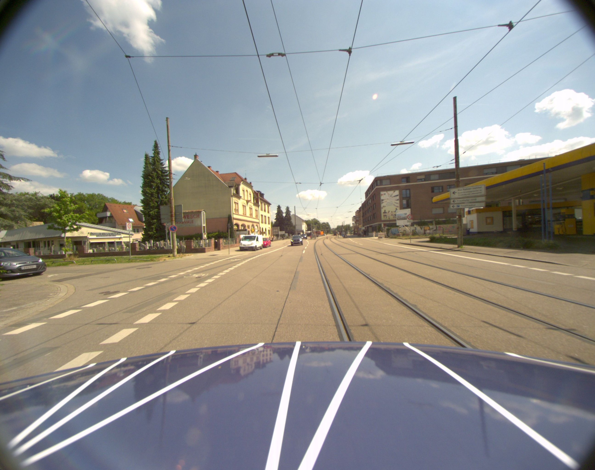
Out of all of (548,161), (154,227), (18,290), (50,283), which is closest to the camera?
(18,290)

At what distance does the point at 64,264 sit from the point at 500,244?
31993mm

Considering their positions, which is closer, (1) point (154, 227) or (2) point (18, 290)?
(2) point (18, 290)

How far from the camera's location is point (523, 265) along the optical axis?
8971 mm

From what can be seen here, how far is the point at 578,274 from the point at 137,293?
14600 mm

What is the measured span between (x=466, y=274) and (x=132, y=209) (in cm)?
7022

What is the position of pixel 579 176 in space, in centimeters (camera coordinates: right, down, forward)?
(2045, -445, 1521)

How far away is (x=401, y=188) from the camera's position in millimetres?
59282

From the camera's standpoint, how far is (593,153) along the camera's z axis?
10976 mm

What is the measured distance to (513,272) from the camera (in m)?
7.46

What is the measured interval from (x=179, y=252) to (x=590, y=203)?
112ft

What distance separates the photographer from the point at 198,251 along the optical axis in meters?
21.9

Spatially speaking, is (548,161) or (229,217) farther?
(229,217)

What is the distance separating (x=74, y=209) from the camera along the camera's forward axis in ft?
60.0

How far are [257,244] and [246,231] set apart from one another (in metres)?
12.6

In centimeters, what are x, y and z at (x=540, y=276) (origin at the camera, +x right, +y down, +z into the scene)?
(790, 127, 681)

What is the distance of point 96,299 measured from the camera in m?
6.21

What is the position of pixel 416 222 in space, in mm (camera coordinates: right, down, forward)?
(33051, -3997, 58539)

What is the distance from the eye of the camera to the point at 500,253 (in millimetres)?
12224

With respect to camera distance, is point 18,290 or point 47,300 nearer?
point 47,300

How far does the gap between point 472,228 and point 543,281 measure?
103ft

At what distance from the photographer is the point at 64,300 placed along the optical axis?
6.32 metres

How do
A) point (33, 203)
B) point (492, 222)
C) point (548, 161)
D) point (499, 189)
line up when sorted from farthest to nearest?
point (33, 203) > point (492, 222) > point (499, 189) > point (548, 161)
